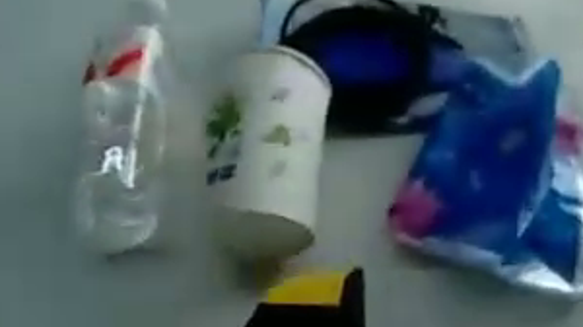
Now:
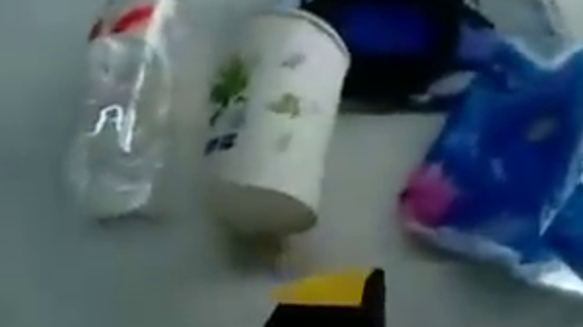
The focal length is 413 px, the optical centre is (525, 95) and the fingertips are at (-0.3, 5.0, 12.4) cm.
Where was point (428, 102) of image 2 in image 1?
[407, 123]
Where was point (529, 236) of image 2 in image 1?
[508, 239]
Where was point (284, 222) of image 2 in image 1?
[284, 244]
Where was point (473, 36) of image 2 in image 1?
[443, 58]
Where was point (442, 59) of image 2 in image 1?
[416, 82]
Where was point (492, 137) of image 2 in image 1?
[468, 151]
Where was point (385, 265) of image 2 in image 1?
[366, 266]
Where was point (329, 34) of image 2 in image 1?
[310, 67]
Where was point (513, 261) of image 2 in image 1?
[495, 264]
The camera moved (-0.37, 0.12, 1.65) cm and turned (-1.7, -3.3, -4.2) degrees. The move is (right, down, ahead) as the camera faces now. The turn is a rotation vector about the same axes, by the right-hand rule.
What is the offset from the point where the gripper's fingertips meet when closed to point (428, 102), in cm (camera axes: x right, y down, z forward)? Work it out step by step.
Match in image 1: (407, 123)
Lens distortion: small
Corrected for the turn = (407, 123) rotated by (1.7, 3.3, 4.2) degrees = (431, 103)
Parallax in x = 431 - 428 = 3 px, too small to triangulate
Depth ~ 23.0 cm
Right of the camera = (x - centre x) * depth / focal length = (428 - 525) * 23.0 / 413 = -5.4 cm
Down from the camera = (y - centre y) * depth / focal length = (102 - 95) * 23.0 / 413 = 0.4 cm
From the fingertips = (right, down, depth) - fingertips = (-5.4, 0.4, 23.0) - (-0.3, 5.0, 12.4) = (-5.1, -4.6, 10.6) cm
Is that point where the fingertips would close? no
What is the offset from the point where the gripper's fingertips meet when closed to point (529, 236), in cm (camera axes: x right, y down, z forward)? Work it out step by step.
Match in image 1: (508, 239)
Lens distortion: too large to triangulate
Depth ~ 16.9 cm
Right of the camera ~ 0.2 cm
Down from the camera ~ 6.0 cm
From the fingertips = (right, down, depth) - fingertips = (0.2, 6.0, 16.9) - (-0.3, 5.0, 12.4) = (0.5, 1.0, 4.5) cm
Is that point where the fingertips would close? no
